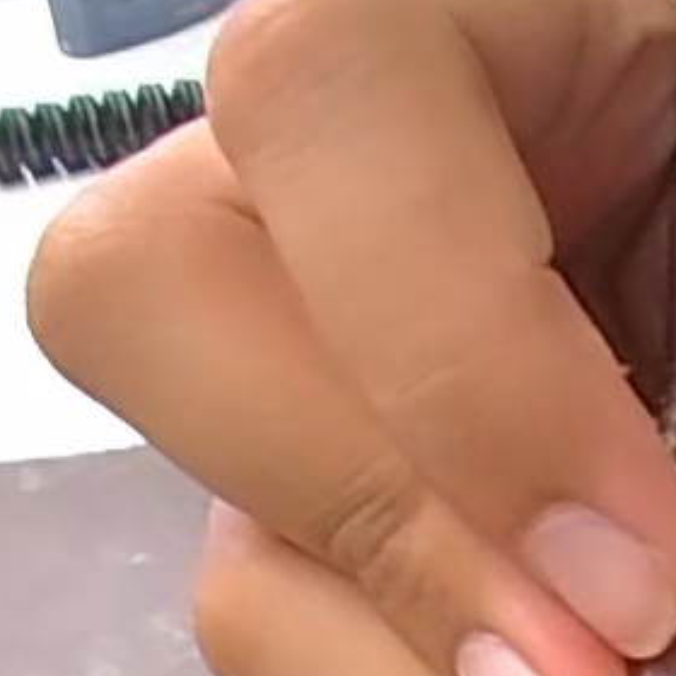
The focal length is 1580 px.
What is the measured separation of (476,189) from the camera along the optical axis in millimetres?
98

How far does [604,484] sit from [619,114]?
0.146 ft

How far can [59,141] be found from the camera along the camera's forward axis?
35.9 cm

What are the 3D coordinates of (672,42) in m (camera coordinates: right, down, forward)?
(0.028, -0.024, 0.132)

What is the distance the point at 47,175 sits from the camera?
14.19 inches

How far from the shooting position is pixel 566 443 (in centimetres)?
9.6

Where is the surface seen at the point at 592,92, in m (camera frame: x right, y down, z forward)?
(0.021, -0.020, 0.129)

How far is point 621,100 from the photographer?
0.131m

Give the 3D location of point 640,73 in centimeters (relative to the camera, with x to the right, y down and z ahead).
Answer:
(2.5, -2.2, 13.1)

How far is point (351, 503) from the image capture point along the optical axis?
109mm

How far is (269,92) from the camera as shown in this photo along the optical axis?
101mm

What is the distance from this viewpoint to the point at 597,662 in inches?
4.01

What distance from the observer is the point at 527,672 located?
0.104 m
